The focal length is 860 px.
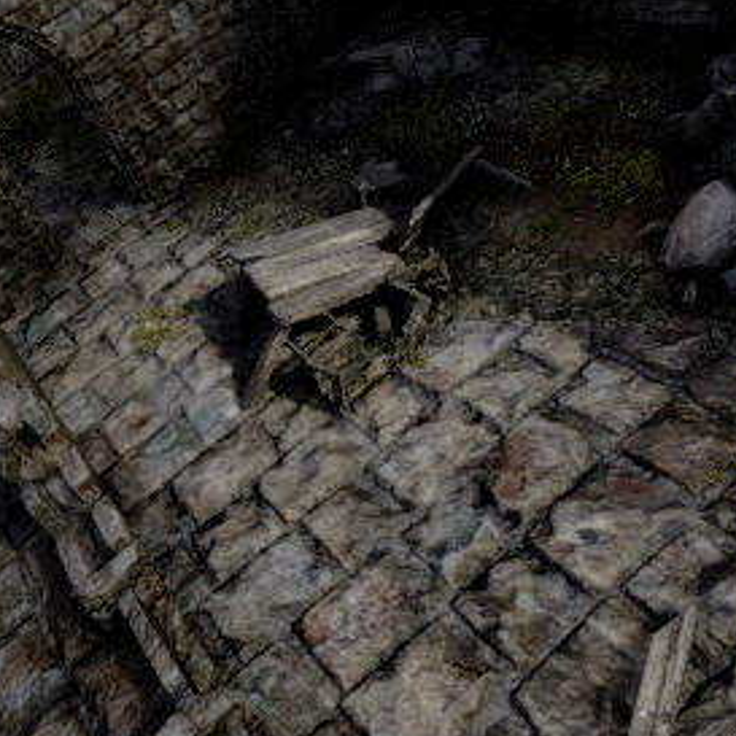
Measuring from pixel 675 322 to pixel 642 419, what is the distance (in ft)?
3.95

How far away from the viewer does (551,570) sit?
7644 millimetres

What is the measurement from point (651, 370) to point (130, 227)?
28.8 ft

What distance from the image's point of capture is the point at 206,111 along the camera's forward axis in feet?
46.5

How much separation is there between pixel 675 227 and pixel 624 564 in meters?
3.64

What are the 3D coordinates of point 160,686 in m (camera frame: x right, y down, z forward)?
(-1.89, 2.73, 8.02)

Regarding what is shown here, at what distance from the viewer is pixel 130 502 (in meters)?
9.73

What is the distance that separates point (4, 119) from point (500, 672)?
754 inches

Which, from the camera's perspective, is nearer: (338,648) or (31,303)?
(338,648)

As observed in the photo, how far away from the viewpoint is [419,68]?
12834 mm

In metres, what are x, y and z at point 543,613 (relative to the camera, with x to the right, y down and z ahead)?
(1.24, 1.78, 7.42)

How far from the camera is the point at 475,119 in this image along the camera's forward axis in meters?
12.2

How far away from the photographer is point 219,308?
11713 millimetres

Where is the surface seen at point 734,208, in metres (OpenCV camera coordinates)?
(3.45, -1.62, 8.98)

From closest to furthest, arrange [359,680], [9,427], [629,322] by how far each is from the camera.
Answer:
[359,680], [9,427], [629,322]

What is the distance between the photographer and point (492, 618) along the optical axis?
7.52 metres

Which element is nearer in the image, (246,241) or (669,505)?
(669,505)

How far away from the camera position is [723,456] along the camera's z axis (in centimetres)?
785

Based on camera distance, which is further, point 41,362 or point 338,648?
point 41,362

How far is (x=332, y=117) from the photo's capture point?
13596mm

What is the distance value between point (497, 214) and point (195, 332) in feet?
13.7

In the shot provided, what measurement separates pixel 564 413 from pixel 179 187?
333 inches

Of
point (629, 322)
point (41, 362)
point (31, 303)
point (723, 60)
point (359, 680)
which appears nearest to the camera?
point (359, 680)
